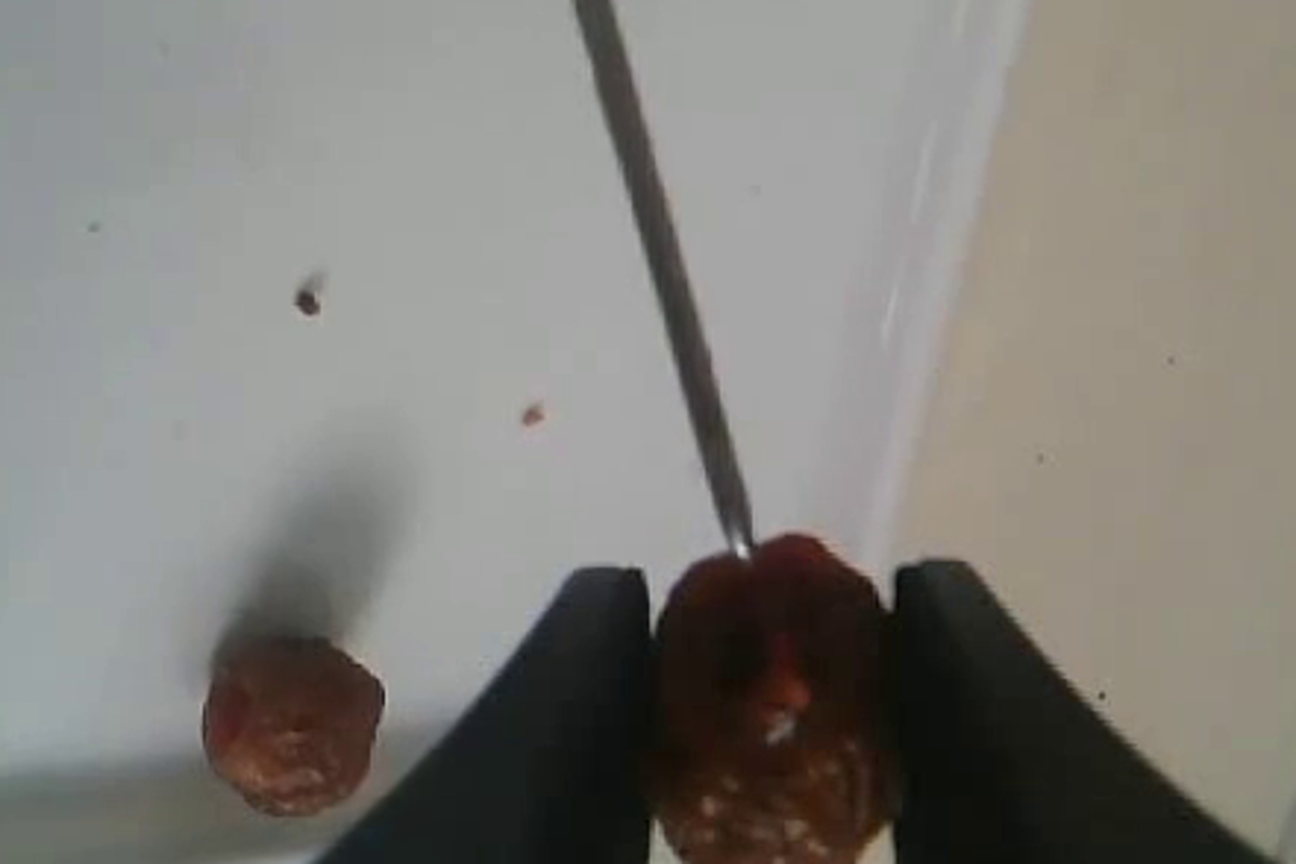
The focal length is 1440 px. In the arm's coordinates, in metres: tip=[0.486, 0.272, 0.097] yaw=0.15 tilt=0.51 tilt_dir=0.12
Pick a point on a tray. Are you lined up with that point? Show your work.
Tray: pixel (195, 24)
Spot straight below the gripper: (775, 674)
Gap right in the image ~ -0.021 m
Gap up in the image ~ 0.034 m
Image right, in the arm's axes = (cos(yaw), sin(yaw)) = (cos(0.15), sin(0.15)) = (0.989, 0.149)
Image up, in the arm's axes = (-sin(yaw), cos(yaw)) = (-0.149, 0.989)
Move = gap right * image right + gap up * image up = -0.021 * (0.989, 0.149) + 0.034 * (-0.149, 0.989) = (-0.026, 0.030) m
Target = tip + move = (0.486, 0.272) + (-0.026, 0.030) = (0.460, 0.302) m
Length of the move = sqrt((-0.026)**2 + 0.030**2) = 0.040 m
Lined up (within 0.02 m)? 0.040 >= 0.02, so no
